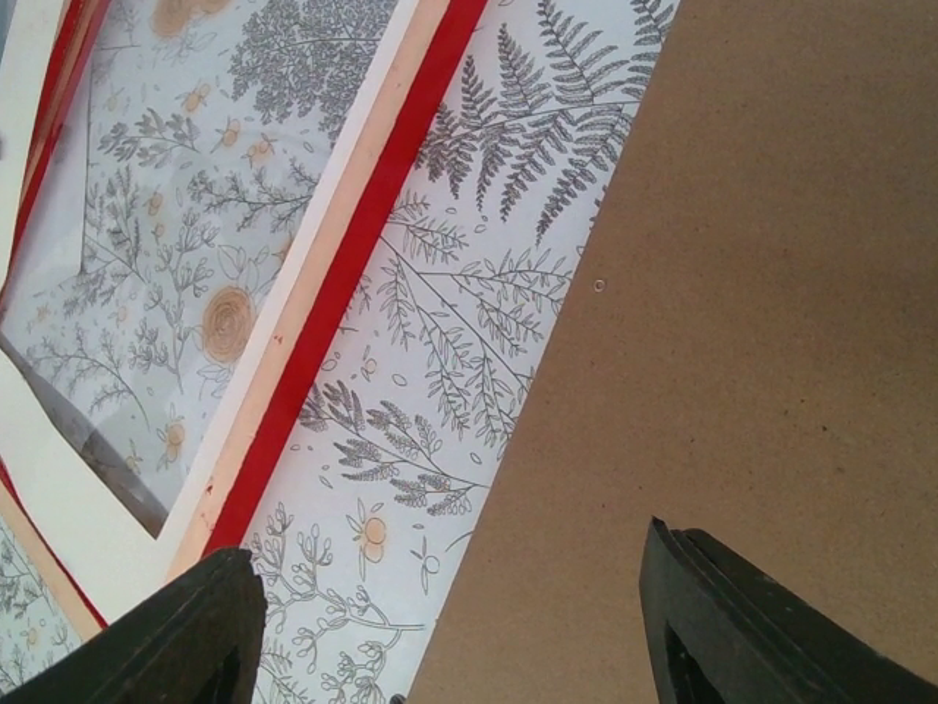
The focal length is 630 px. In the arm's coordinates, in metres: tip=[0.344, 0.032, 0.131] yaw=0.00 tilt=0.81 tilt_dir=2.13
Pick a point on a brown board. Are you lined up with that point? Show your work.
Brown board: at (796, 387)
Where the gripper would land, going straight down: (645, 535)
Gap right in the image ≈ 0.046 m
Gap up in the image ≈ 0.042 m
Image right, in the arm's axes = (cos(yaw), sin(yaw)) = (cos(0.00), sin(0.00)) = (1.000, 0.000)
Image up, in the arm's axes = (-sin(yaw), cos(yaw)) = (0.000, 1.000)
Move = gap right * image right + gap up * image up = 0.046 * (1.000, 0.000) + 0.042 * (0.000, 1.000) = (0.046, 0.042) m
Target = tip + move = (0.344, 0.032) + (0.046, 0.042) = (0.390, 0.074) m
Distance to move = sqrt(0.046^2 + 0.042^2) = 0.062 m
Lined up (within 0.02 m)? 0.062 >= 0.02, so no
